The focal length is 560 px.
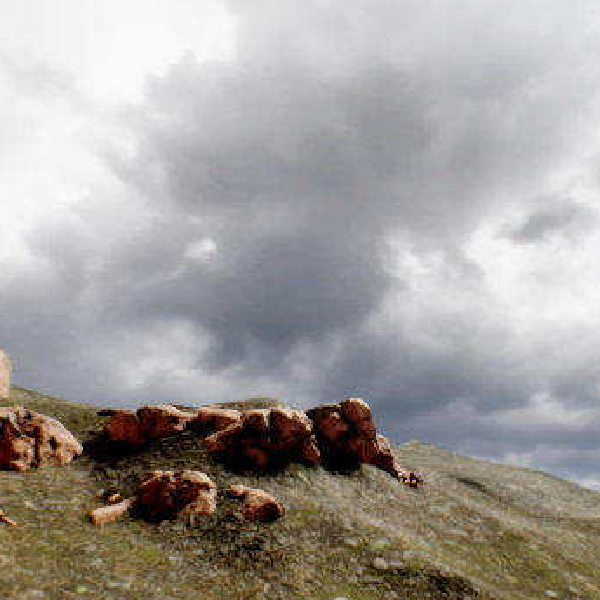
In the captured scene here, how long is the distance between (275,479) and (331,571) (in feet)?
43.5

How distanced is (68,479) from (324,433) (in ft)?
84.8

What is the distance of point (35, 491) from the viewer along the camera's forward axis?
164 ft

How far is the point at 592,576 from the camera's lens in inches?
1861

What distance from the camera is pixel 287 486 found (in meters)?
53.8

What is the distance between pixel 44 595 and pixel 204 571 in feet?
31.4

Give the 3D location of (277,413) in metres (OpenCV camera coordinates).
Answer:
(-1.58, 11.93, 60.35)

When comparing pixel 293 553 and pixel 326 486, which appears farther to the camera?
pixel 326 486

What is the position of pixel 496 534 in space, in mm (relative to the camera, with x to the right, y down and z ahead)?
(19969, 23506, 53634)

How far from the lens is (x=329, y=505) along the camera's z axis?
170ft

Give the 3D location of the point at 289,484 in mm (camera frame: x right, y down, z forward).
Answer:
(-259, 17338, 53967)

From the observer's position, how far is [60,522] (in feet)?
150

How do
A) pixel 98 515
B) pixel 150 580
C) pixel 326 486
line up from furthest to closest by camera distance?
pixel 326 486
pixel 98 515
pixel 150 580

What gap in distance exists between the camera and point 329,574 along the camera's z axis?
41.9 metres

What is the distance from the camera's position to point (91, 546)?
142 ft

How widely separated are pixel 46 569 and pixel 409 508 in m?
32.3

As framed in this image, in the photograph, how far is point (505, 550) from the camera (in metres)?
50.5

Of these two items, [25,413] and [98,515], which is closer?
[98,515]

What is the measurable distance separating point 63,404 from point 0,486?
29.8 meters

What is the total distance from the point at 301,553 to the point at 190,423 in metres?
23.1

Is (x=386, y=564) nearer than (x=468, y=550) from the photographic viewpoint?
Yes

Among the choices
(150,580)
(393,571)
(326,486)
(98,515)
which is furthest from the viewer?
(326,486)

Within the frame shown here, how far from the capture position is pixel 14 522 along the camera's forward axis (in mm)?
44415
